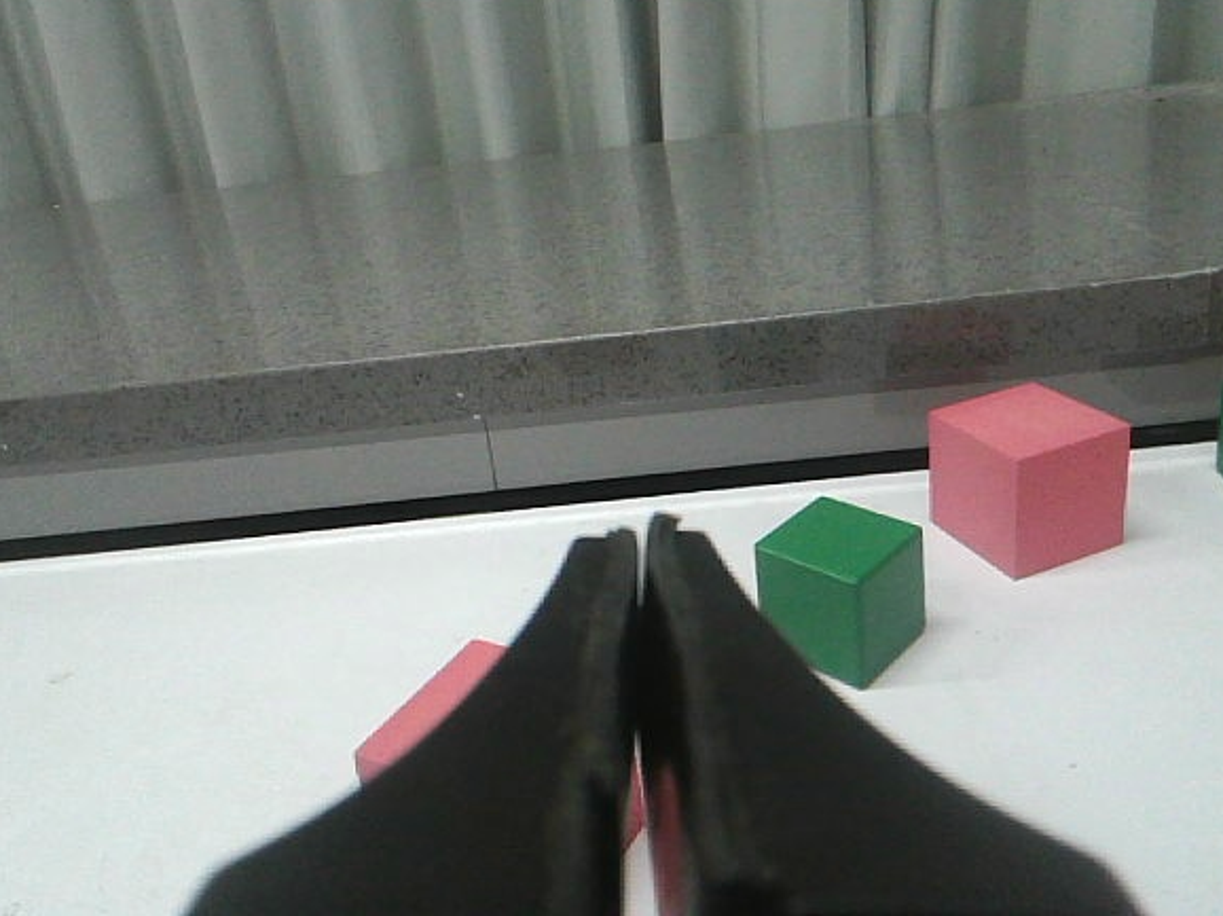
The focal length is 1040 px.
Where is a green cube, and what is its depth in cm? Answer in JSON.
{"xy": [845, 584], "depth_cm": 38.9}
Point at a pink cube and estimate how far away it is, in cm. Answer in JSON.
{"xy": [1031, 477], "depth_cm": 44.0}
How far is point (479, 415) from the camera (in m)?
0.550
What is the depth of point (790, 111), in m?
1.143
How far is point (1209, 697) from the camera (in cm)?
37.8
